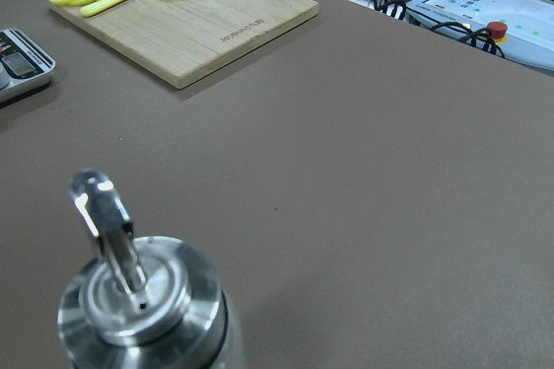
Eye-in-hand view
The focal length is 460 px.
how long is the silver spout 3.9 centimeters
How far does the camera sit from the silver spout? 11.8 centimeters
